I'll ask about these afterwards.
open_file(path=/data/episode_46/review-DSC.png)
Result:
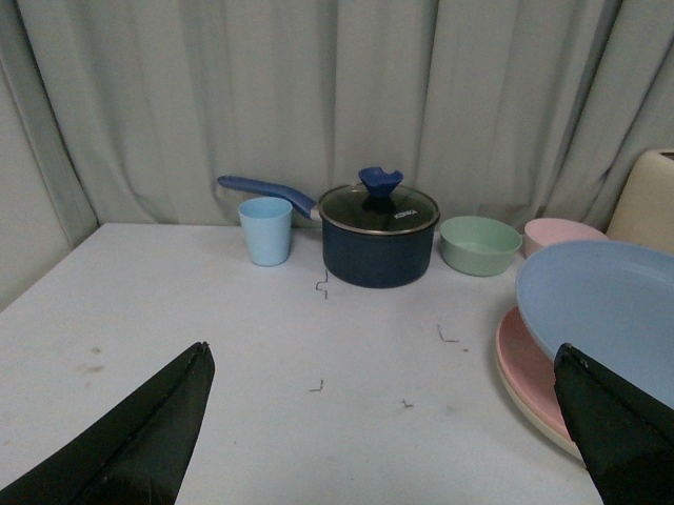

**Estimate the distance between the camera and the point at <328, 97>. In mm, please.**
About 587 mm.

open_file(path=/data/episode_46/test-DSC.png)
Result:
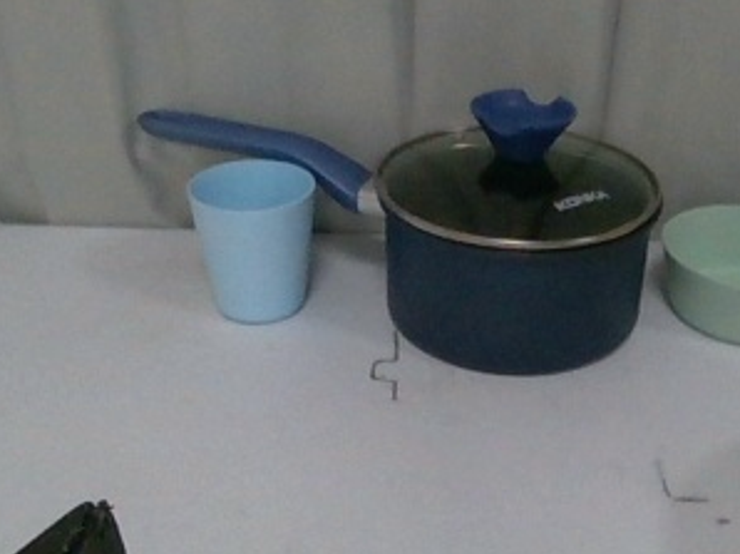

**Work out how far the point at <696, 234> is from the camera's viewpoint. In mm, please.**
The point at <696, 234> sits about 658 mm away.

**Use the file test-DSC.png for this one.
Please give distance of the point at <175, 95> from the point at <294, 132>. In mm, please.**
85 mm

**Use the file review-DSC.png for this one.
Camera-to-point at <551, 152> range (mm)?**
Estimated at 609 mm.

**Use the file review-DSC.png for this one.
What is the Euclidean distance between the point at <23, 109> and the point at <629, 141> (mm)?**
It's about 840 mm.

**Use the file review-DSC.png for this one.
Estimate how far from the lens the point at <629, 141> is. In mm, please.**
Around 605 mm.

